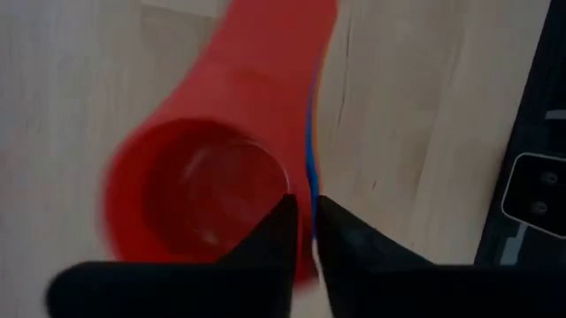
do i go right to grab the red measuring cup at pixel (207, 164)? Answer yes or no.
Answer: No
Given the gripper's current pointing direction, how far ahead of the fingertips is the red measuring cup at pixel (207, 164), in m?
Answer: About 0.038m, forward only.
